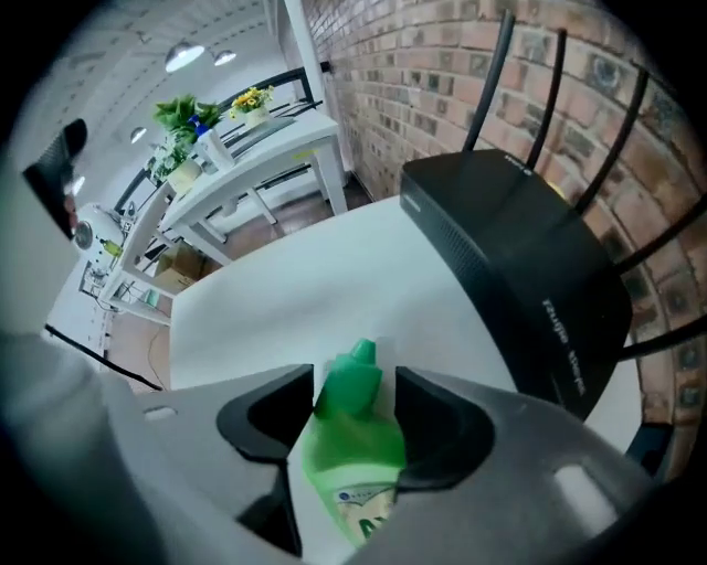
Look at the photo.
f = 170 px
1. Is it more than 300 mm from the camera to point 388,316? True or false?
False
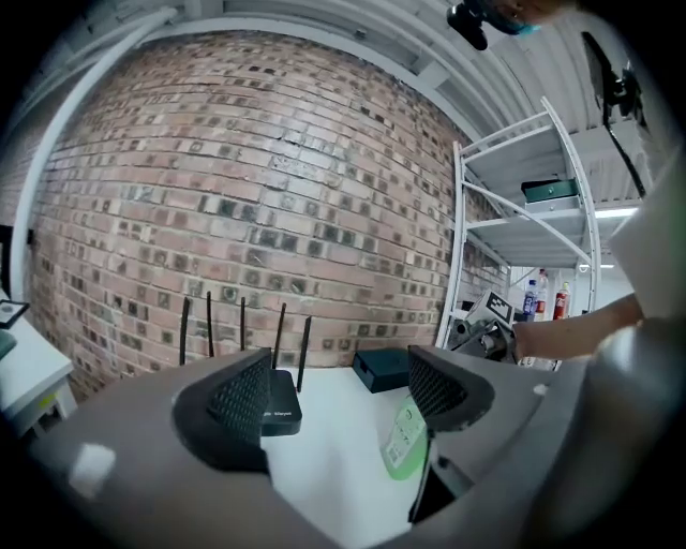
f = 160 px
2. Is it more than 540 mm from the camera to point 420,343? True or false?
True
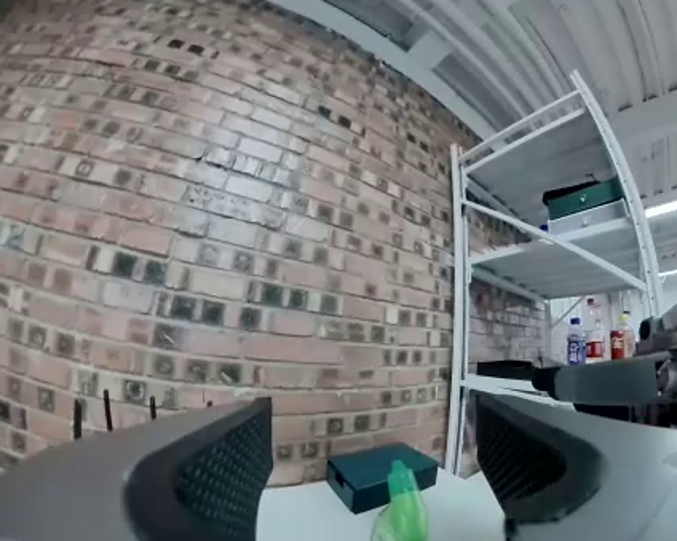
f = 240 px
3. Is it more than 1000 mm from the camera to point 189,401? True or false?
False
